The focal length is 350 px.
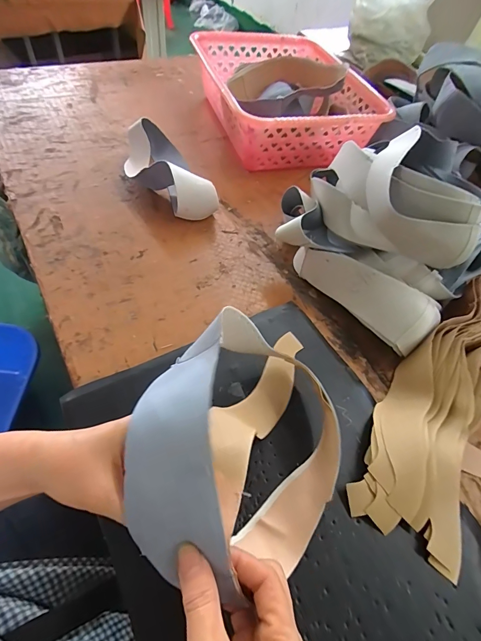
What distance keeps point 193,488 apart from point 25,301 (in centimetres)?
119.2

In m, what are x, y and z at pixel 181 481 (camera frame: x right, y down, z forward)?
(-0.039, 0.107, 0.229)

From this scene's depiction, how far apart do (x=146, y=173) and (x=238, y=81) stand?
0.31 meters

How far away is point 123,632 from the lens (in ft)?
1.10

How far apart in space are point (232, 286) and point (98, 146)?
1.397 ft

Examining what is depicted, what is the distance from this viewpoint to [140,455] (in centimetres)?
23.8

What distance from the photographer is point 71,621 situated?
1.041 feet

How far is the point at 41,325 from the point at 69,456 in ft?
3.37

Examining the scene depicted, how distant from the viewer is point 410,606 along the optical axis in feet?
0.98

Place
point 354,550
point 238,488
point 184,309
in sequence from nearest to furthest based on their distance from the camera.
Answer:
point 238,488 → point 354,550 → point 184,309

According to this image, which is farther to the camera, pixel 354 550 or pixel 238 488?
pixel 354 550

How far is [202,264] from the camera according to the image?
0.53 metres

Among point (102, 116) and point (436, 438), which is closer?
point (436, 438)

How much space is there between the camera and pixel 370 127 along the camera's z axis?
65.1 cm

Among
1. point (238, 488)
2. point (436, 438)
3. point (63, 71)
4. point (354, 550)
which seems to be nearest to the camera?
point (238, 488)

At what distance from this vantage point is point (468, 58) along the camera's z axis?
670 mm

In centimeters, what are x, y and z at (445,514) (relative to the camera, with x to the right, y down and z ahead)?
(19.4, 18.3, 32.6)

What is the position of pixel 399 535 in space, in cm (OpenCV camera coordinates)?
(15.2, 20.5, 32.9)

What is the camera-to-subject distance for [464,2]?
2.816ft

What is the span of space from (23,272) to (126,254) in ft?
1.24

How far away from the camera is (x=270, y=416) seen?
37.6 cm

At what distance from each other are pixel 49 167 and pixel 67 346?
387 millimetres

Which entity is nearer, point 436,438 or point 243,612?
point 243,612
